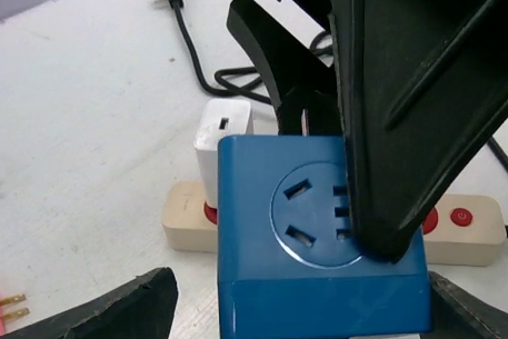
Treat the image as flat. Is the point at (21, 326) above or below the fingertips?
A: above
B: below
B
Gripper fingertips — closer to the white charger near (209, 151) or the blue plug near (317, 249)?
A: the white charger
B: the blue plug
B
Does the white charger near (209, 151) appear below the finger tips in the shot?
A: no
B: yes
A
